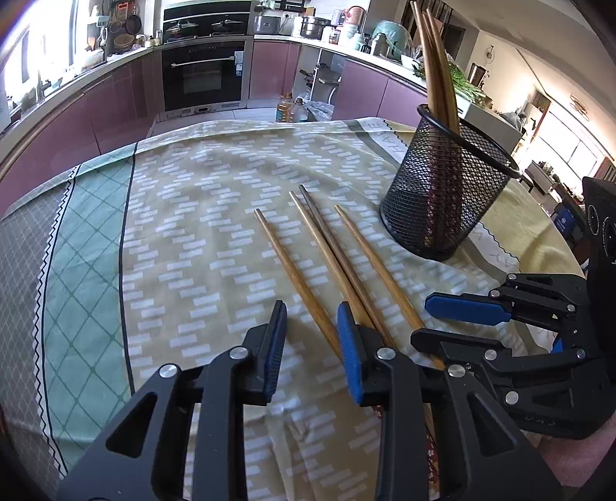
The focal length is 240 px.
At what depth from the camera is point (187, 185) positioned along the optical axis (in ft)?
0.575

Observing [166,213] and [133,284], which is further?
[166,213]

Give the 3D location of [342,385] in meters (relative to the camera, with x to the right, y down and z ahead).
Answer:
(0.017, 0.071, 0.108)

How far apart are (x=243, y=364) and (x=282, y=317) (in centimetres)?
3.9

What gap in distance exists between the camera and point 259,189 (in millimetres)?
186

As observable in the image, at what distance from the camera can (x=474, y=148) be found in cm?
9.9

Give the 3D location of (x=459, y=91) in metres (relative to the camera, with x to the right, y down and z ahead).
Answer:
(0.523, -0.554, 0.567)

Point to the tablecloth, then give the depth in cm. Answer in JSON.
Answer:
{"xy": [192, 231], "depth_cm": 15.0}

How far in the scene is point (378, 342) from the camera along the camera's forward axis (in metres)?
0.088

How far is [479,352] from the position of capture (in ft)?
0.294

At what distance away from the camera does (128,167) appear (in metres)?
0.178

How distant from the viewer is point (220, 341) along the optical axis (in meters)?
0.111

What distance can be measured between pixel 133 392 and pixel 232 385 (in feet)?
0.259

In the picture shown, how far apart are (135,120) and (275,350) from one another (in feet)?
5.846

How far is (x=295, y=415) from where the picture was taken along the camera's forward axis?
95 mm

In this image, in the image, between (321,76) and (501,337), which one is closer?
(501,337)

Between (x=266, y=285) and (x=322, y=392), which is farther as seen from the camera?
(x=266, y=285)

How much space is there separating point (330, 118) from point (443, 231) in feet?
4.921

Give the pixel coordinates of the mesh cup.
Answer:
[442, 192]
